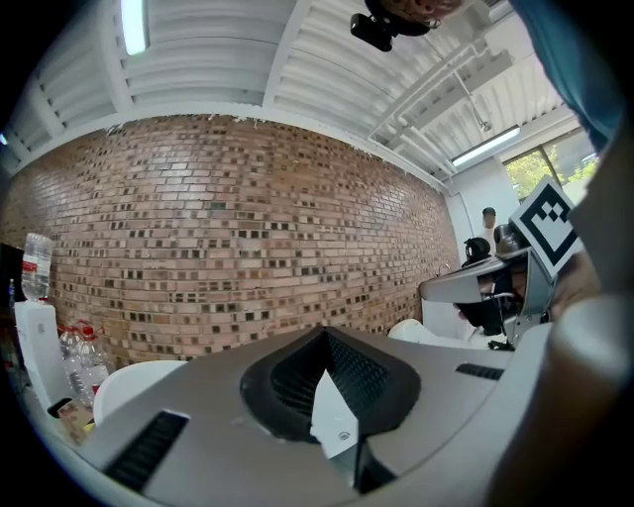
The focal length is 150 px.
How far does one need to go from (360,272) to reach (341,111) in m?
1.906

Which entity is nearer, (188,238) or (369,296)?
(188,238)

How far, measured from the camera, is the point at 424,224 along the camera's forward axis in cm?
184.5

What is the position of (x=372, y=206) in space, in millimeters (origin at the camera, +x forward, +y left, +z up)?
(1415, -531, 424)

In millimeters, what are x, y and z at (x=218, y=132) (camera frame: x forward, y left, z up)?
(889, 820, 948)

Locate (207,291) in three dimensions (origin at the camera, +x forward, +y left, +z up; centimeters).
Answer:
(71.7, 63.6, -24.3)

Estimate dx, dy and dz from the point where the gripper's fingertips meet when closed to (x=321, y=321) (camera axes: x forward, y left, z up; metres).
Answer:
(0.858, -0.005, -0.445)

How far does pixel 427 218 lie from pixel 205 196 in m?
2.605

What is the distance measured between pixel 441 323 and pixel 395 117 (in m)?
2.293

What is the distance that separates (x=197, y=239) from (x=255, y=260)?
37.6cm

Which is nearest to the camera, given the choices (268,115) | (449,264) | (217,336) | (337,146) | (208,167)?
(217,336)

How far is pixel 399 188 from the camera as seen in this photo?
1.733 meters

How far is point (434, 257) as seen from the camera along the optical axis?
5.928 feet

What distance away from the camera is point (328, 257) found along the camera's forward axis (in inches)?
42.70

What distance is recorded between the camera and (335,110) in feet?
4.683

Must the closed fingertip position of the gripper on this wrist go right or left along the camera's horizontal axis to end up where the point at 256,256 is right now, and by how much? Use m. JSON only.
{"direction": "left", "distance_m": 0.397}

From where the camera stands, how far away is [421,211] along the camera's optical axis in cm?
188.1

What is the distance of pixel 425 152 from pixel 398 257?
5.713 feet

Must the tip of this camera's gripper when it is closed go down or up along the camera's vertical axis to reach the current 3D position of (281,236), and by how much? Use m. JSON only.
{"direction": "up", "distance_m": 0.138}

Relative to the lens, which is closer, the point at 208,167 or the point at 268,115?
the point at 208,167

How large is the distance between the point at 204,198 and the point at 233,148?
477mm

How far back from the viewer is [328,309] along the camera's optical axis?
1.006m

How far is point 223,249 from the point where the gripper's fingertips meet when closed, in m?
0.904

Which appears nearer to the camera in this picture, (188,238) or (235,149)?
(188,238)

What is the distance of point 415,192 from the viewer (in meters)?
1.931

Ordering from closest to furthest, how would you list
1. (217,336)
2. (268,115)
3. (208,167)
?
(217,336)
(208,167)
(268,115)

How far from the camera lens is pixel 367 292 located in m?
1.175
